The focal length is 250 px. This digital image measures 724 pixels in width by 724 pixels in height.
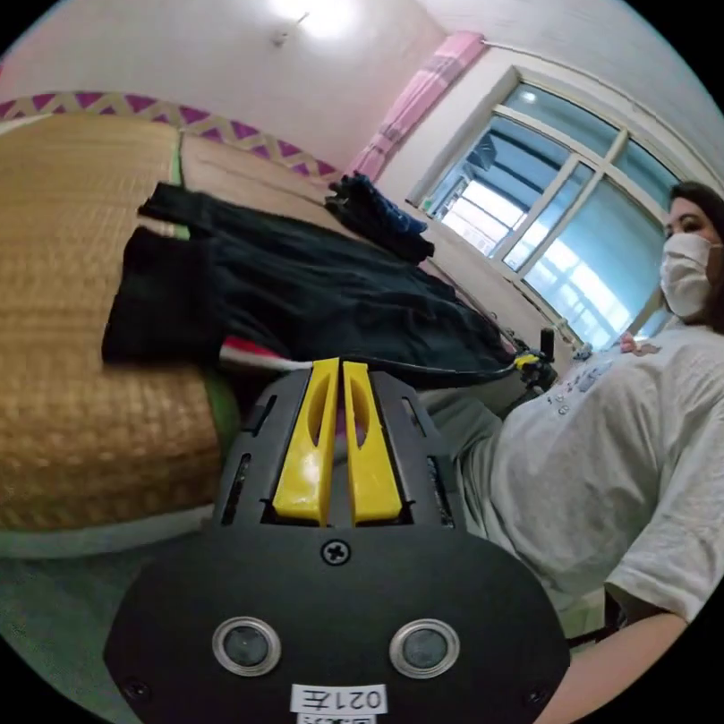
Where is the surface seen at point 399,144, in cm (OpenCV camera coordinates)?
(38.4, -201.2, 181.3)

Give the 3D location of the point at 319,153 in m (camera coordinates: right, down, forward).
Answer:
(-0.362, -1.941, 1.847)

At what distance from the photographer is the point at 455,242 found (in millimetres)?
1695

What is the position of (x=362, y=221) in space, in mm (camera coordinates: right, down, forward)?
(9, -522, 855)

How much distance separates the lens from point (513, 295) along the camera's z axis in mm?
1542

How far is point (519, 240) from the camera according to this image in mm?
1562

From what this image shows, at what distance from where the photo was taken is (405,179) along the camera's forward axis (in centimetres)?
185.8

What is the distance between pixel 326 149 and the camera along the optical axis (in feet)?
6.014

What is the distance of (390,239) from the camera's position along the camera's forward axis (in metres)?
0.894

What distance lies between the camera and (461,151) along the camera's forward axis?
167.5 centimetres

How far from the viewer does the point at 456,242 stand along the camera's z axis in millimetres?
1692

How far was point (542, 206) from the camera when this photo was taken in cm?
136.1
